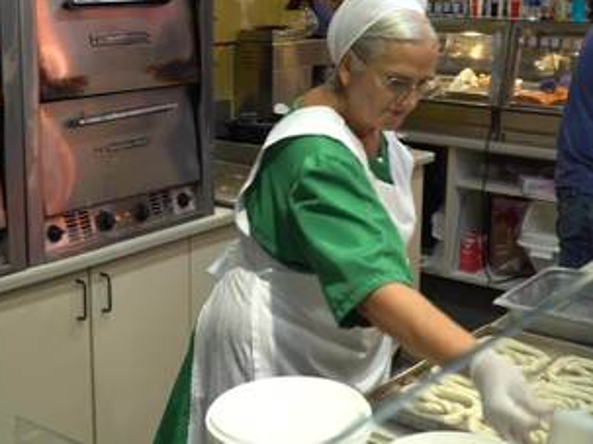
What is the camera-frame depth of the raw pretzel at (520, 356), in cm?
154.2
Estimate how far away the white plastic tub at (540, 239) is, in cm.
479.3
